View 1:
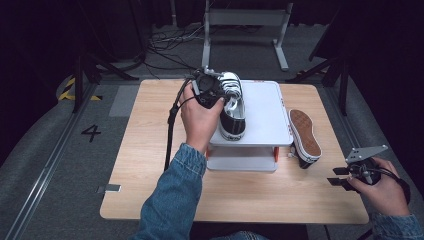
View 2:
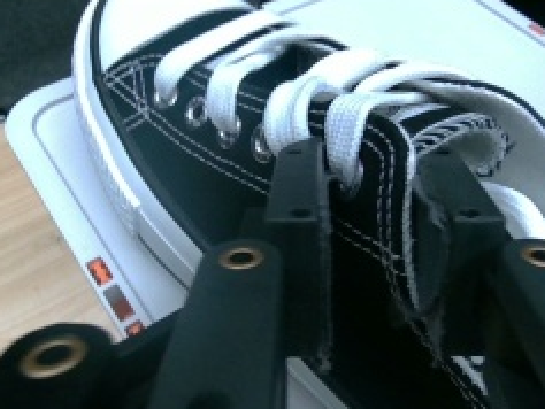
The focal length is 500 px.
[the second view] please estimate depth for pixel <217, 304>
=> 2.7 inches
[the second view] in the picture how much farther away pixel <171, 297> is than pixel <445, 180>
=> 2.9 inches
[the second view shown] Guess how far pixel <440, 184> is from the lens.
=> 3.6 inches
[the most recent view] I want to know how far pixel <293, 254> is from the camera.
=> 3.3 inches
